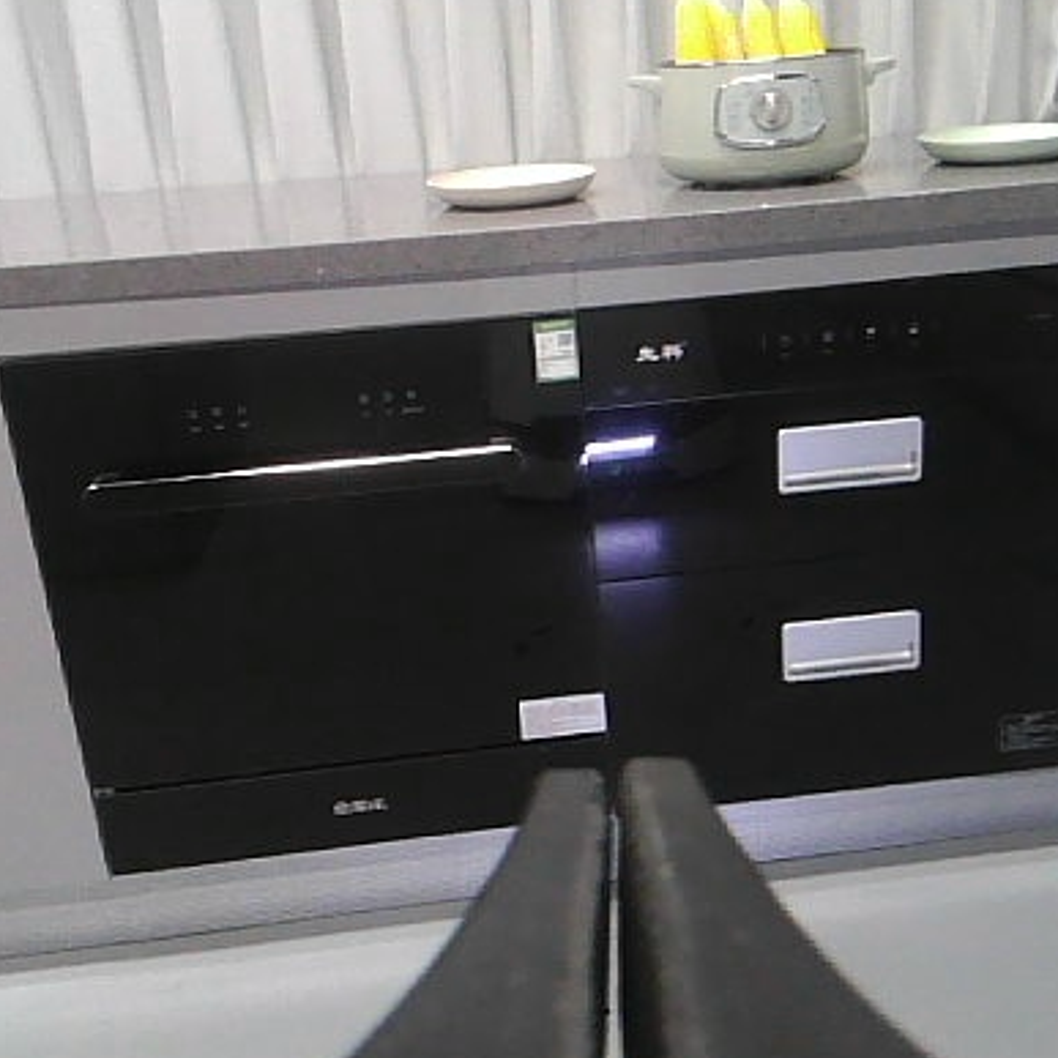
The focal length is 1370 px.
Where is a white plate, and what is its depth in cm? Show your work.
Location: (509, 184)
Edges: (430, 185), (583, 185)
Span in pixels = 583 - 430 = 153 px
Real span ≈ 17.0 cm
Depth = focal length × real span / span in pixels = 1370 × 17.0 / 153 = 152.2 cm
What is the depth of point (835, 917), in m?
1.714
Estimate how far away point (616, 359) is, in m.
1.437
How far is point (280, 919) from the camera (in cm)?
175.0
